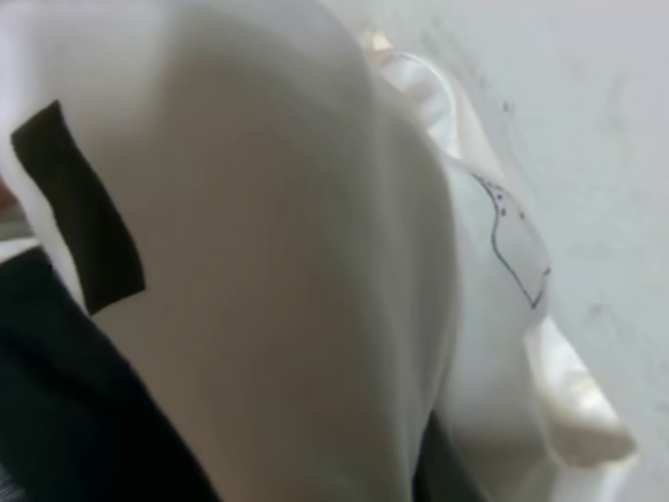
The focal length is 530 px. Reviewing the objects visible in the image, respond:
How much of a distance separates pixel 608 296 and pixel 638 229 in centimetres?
4.6

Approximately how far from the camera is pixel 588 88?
24.7 cm

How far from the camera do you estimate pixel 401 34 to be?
300mm

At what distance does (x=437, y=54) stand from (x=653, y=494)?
31.1cm

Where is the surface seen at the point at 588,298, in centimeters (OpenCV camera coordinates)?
(14.8, 2.7, 29.8)

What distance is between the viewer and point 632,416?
1.032 ft

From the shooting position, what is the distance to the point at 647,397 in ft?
0.988

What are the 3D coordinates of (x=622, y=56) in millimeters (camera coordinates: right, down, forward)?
(132, -89, 231)

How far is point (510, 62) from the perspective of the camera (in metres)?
0.267

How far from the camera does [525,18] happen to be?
9.93 inches

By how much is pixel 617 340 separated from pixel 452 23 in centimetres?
20.3

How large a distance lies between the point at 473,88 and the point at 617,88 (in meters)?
0.075

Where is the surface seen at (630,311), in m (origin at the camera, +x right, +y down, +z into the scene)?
(0.166, 0.034, 0.284)

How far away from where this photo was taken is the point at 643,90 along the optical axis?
232 mm

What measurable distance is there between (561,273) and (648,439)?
4.76 inches

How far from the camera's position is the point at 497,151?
0.964ft

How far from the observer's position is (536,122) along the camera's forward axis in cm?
27.2
